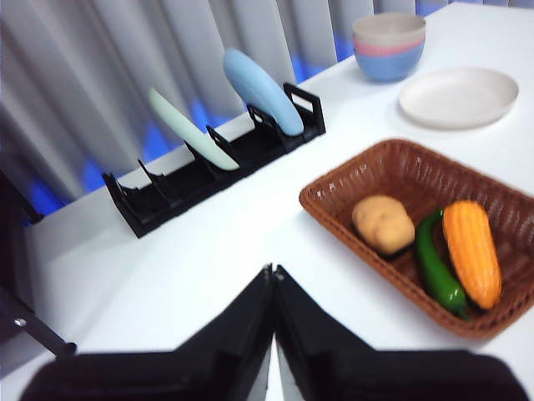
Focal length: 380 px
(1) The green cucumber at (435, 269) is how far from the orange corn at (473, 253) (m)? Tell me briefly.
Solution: About 0.041m, straight-line.
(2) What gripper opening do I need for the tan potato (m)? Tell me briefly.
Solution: Something like 0.063m.
